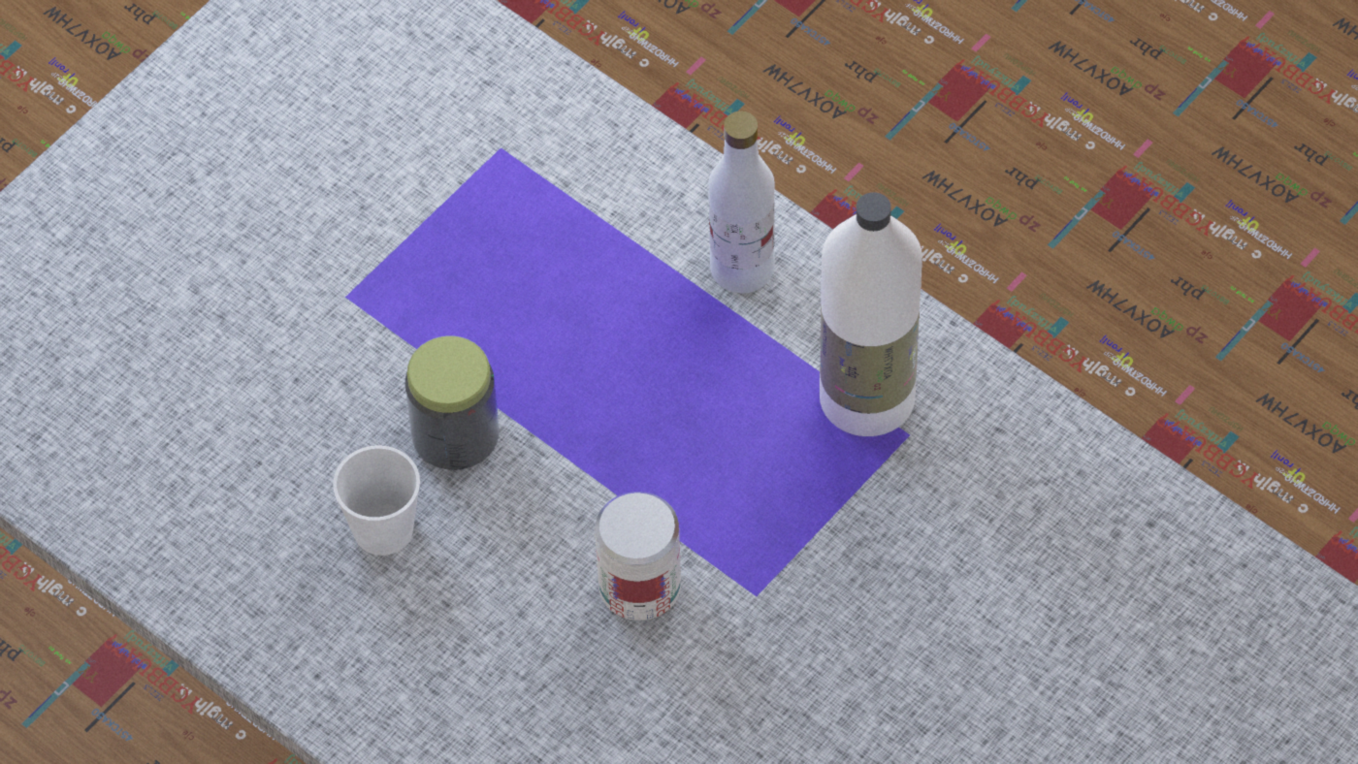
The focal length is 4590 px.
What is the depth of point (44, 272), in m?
4.306
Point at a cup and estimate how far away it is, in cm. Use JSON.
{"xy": [378, 497], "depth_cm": 415.6}
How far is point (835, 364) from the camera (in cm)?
411.4
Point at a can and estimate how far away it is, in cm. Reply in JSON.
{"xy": [638, 556], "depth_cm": 400.9}
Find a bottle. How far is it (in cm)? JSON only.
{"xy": [869, 320], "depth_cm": 402.8}
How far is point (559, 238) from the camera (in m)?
4.316
